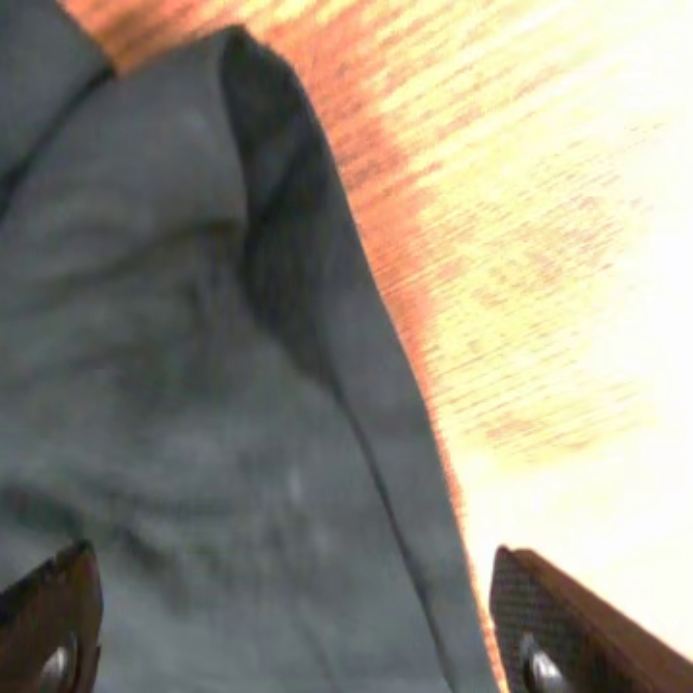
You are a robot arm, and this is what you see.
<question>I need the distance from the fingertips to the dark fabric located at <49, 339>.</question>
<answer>It's 74 mm.</answer>
